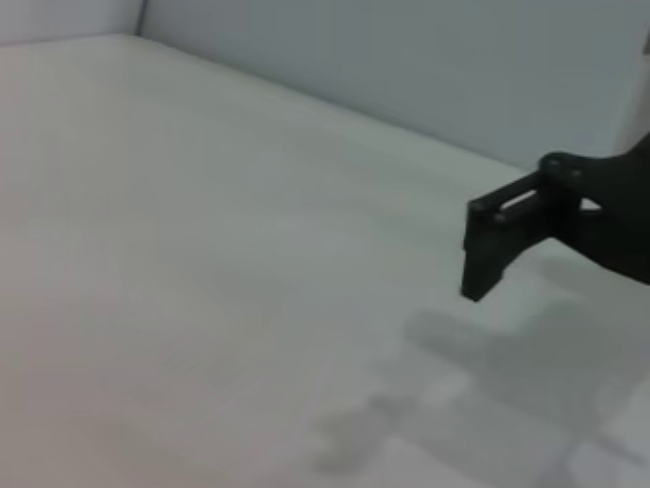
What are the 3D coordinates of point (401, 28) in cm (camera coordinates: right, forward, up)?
(5.6, 88.4, 16.0)

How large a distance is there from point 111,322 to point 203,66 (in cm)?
47.2

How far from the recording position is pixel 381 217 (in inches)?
27.01

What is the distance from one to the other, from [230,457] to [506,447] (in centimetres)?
11.5

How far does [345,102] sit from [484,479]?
515mm

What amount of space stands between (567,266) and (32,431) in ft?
1.235

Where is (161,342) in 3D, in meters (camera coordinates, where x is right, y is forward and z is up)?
(-0.062, 0.471, -0.037)

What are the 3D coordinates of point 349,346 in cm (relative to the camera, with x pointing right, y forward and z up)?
(1.1, 51.2, -4.3)

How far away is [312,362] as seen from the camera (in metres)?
0.489

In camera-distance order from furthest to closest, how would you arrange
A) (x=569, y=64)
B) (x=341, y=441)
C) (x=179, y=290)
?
1. (x=569, y=64)
2. (x=179, y=290)
3. (x=341, y=441)

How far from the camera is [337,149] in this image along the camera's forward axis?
79.9 cm

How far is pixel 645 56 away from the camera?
84.1cm

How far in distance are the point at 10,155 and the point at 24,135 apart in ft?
0.124

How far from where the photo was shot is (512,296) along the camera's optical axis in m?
0.618

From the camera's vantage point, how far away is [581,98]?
2.796 ft

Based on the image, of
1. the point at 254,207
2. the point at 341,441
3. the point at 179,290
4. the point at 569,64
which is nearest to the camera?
the point at 341,441

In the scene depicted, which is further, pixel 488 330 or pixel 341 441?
pixel 488 330

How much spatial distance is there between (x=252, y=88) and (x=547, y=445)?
19.24 inches

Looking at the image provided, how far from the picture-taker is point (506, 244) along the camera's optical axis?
434 mm

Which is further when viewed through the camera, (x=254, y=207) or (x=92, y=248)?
(x=254, y=207)

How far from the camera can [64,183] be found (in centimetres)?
60.4

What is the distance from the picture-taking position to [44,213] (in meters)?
0.562
